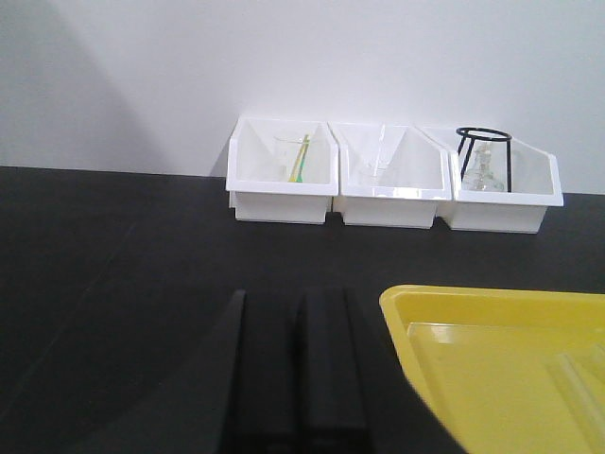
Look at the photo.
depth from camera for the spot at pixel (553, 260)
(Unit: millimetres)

Approx. 623 millimetres.

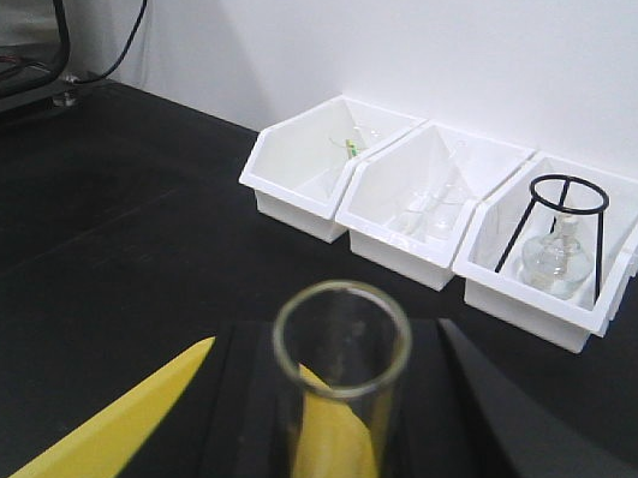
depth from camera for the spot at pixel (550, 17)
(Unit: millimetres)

Approx. 695 millimetres.

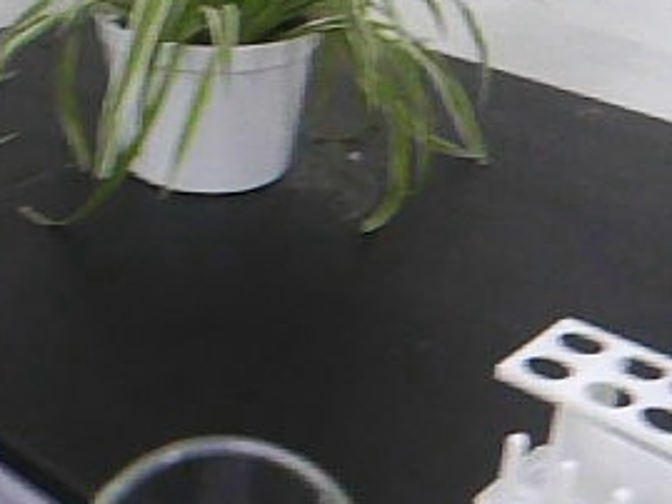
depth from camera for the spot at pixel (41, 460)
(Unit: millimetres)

Approx. 677 millimetres.

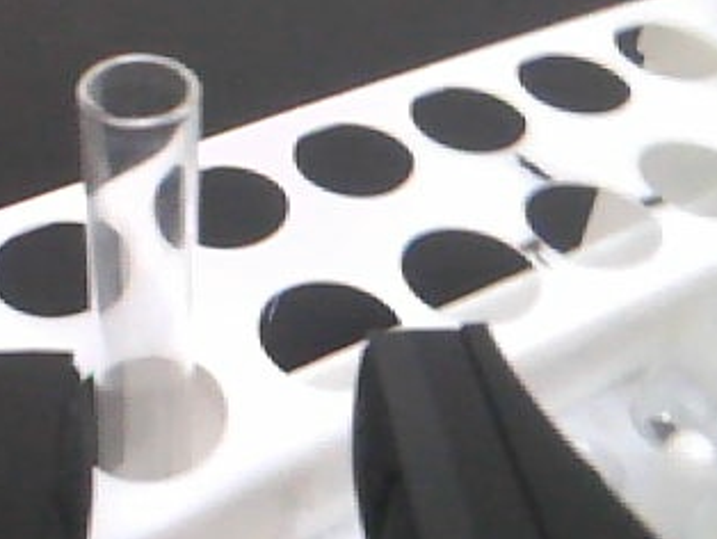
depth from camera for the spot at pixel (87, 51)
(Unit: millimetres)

Approx. 409 millimetres.

